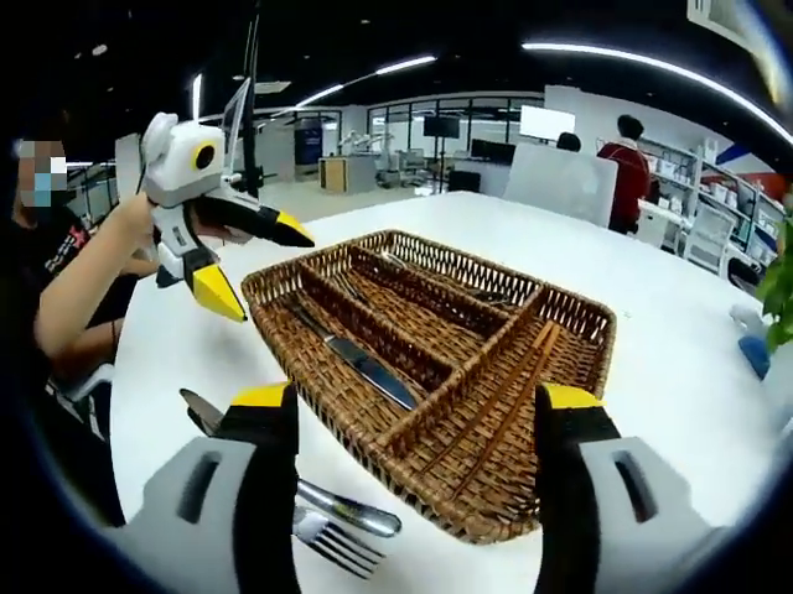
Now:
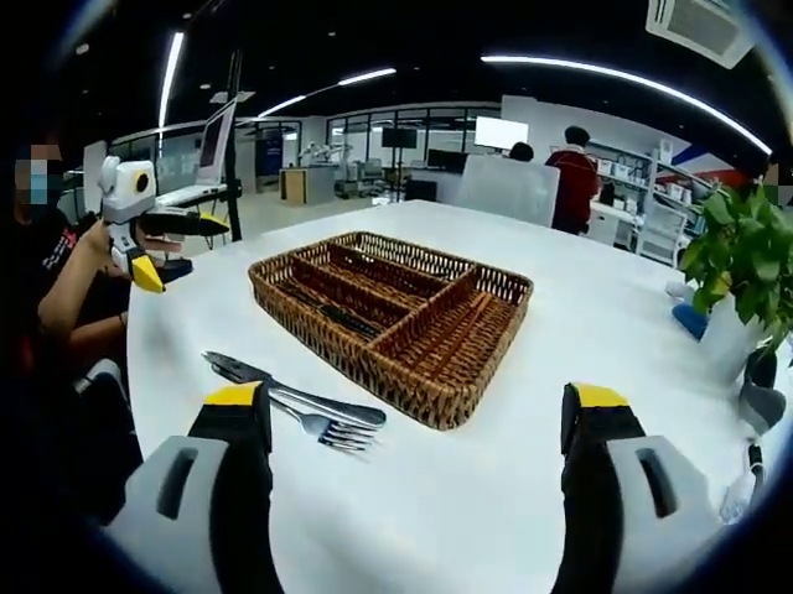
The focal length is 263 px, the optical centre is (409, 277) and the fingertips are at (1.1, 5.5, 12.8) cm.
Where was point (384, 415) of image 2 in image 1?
[399, 521]
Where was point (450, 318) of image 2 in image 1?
[506, 365]
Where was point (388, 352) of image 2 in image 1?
[414, 432]
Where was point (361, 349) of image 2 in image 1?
[368, 447]
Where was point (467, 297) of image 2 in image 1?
[529, 330]
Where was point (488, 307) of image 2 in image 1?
[556, 346]
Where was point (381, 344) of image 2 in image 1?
[402, 431]
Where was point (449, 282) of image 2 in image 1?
[508, 315]
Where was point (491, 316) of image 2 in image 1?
[559, 360]
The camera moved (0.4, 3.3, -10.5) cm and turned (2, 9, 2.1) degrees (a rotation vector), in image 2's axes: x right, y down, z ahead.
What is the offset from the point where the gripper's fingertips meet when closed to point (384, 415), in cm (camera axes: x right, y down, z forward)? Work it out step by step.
Same point in image 1: (399, 521)
Lens distortion: too large to triangulate
Estimated depth: about 20.2 cm
Right of the camera: about -2.1 cm
Down from the camera: about 11.9 cm
From the fingertips = (right, down, depth) - fingertips = (-2.1, 11.9, 20.2) - (1.1, 5.5, 12.8) = (-3.2, 6.4, 7.4) cm
If I closed now, would that point be between the fingertips? no
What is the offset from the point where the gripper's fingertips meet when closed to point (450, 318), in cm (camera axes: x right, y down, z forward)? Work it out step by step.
Same point in image 1: (506, 365)
Lens distortion: too large to triangulate
Estimated depth: about 33.6 cm
Right of the camera: about 5.3 cm
Down from the camera: about 5.4 cm
From the fingertips = (right, down, depth) - fingertips = (5.3, 5.4, 33.6) - (1.1, 5.5, 12.8) = (4.2, -0.1, 20.8) cm
If I closed now, would that point be between the fingertips? no
